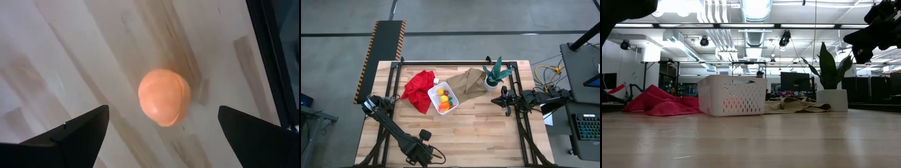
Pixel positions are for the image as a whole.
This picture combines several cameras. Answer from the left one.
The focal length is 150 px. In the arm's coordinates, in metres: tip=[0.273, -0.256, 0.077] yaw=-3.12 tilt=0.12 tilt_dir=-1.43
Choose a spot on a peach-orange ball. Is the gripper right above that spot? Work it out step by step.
Peach-orange ball: pixel (164, 97)
Going straight down, the gripper lands at: (162, 97)
Error right in the image: about 0.002 m
Error up in the image: about 0.000 m
Image right, in the arm's axes = (cos(yaw), sin(yaw)) = (cos(-3.12), sin(-3.12)) = (-1.000, -0.022)
Image up, in the arm's axes = (-sin(yaw), cos(yaw)) = (0.022, -1.000)
Move = error right * image right + error up * image up = 0.002 * (-1.000, -0.022) + 0.000 * (0.022, -1.000) = (-0.002, 0.000) m
New position = tip + move = (0.273, -0.256) + (-0.002, 0.000) = (0.271, -0.256) m
Distance to move = sqrt((-0.002)^2 + 0.000^2) = 0.002 m
Lined up (within 0.02 m)? 0.002 < 0.02, so yes
